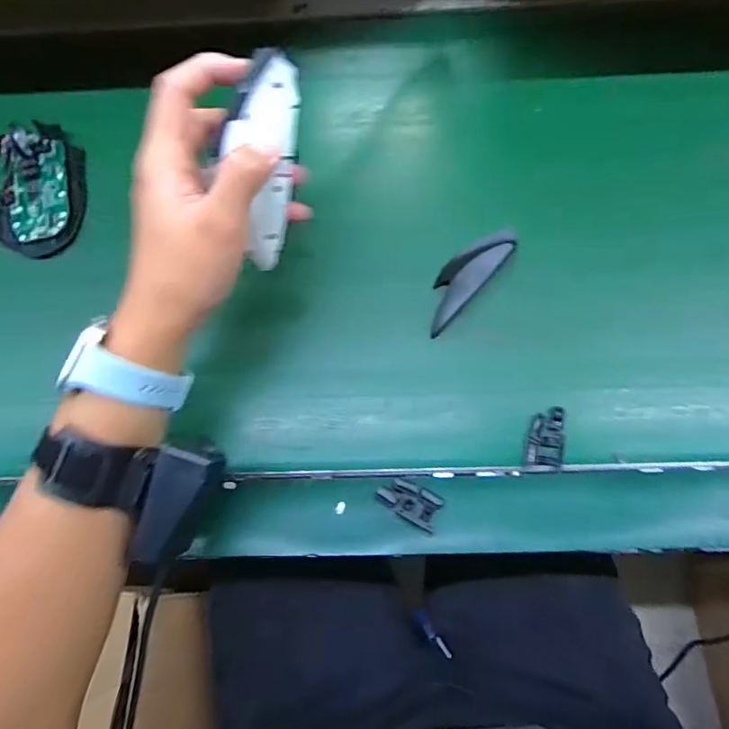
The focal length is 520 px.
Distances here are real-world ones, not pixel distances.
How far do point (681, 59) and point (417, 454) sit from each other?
2.038 ft

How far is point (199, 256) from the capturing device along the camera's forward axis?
10.32 inches

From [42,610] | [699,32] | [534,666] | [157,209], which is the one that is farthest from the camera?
[699,32]

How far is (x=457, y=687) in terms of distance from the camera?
440 millimetres

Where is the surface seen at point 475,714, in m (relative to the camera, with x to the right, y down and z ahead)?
(0.091, 0.287, 0.426)

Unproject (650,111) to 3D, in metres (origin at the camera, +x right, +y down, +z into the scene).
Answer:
(0.280, -0.248, 0.509)

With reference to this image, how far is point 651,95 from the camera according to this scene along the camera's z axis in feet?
1.664

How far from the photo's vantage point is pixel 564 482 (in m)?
0.347

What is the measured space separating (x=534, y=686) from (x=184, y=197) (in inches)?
17.72

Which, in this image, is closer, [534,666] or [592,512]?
[592,512]

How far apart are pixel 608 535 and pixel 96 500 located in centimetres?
30.9

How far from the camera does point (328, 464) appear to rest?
14.17 inches

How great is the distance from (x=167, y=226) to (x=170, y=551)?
17.8 cm

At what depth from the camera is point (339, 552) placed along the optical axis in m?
0.340

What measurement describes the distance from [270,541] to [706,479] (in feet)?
0.961

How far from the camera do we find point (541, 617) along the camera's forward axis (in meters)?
0.451

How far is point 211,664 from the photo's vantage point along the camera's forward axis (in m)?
0.479

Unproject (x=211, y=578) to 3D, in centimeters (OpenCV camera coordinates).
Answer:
(-14.5, 20.3, 49.3)

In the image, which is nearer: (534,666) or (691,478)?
(691,478)

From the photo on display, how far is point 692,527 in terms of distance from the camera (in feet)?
1.103

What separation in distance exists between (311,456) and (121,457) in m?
0.123

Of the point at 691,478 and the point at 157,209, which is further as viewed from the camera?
the point at 691,478

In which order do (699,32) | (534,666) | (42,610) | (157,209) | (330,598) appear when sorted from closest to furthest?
(157,209)
(42,610)
(534,666)
(330,598)
(699,32)
